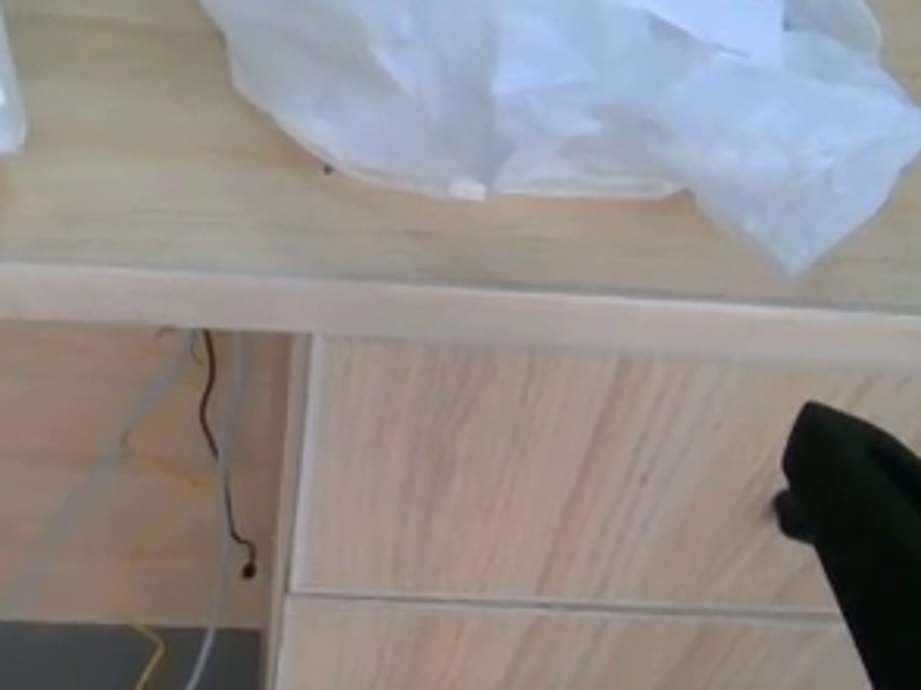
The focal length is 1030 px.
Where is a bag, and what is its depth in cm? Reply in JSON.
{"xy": [541, 35], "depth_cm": 22.8}
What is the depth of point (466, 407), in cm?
32.6
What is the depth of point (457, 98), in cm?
24.8
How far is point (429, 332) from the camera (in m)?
0.294
